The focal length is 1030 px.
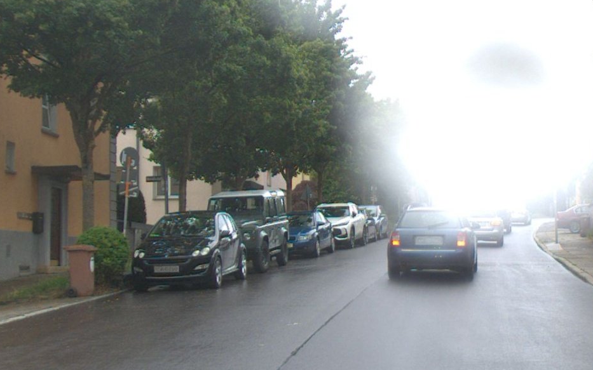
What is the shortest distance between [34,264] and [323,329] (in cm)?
1607

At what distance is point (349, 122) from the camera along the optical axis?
42.2m

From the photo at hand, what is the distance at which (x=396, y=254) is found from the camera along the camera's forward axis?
1952 centimetres

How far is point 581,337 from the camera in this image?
11.6 meters

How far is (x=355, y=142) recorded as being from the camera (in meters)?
43.5

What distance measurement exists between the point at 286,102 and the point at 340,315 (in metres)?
17.2

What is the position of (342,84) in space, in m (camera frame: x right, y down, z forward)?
(1.95, -4.02, 43.07)

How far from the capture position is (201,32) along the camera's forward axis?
844 inches

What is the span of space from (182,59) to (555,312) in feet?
34.2

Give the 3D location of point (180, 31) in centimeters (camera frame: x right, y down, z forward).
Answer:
(-234, -299, 2124)

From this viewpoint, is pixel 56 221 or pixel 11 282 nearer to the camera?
pixel 11 282

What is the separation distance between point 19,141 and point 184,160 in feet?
15.2

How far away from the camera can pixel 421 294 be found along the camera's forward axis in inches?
676

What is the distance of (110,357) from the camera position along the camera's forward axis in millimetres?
10828

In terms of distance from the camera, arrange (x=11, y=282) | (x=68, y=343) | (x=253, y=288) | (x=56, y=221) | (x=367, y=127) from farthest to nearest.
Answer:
(x=367, y=127), (x=56, y=221), (x=11, y=282), (x=253, y=288), (x=68, y=343)

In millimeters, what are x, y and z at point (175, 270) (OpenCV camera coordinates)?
(-2287, 1547, 19781)

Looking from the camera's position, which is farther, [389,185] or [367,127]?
[389,185]

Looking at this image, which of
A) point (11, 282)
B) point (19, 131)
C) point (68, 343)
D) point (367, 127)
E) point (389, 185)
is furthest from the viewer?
point (389, 185)

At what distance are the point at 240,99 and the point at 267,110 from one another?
3590 millimetres

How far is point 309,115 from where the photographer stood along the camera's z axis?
3471cm

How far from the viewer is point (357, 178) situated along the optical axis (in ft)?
212

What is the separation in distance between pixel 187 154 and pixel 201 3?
1303cm

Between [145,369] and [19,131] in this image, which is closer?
[145,369]
